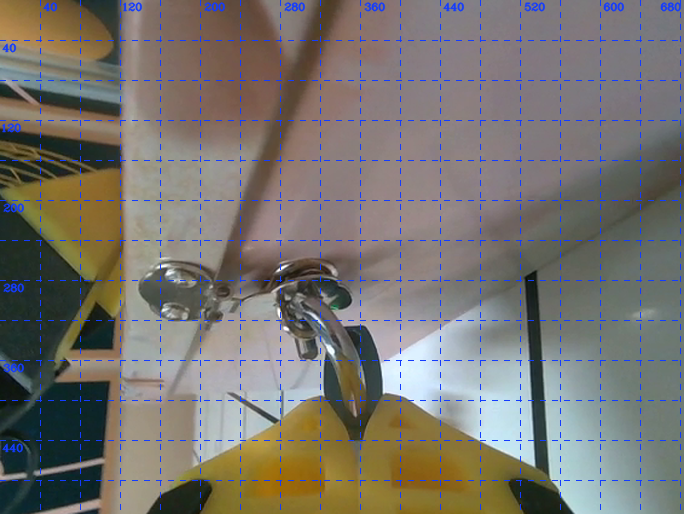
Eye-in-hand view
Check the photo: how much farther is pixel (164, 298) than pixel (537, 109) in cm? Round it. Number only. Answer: 3
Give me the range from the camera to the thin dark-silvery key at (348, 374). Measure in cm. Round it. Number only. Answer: 9
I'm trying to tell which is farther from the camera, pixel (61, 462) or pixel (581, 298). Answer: pixel (61, 462)
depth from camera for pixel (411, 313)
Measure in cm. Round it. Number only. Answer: 13
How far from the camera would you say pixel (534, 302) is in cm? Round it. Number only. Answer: 11
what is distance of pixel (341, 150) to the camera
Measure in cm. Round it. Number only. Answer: 6
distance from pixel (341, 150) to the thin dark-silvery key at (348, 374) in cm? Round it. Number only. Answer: 4
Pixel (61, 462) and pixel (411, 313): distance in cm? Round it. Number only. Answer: 70
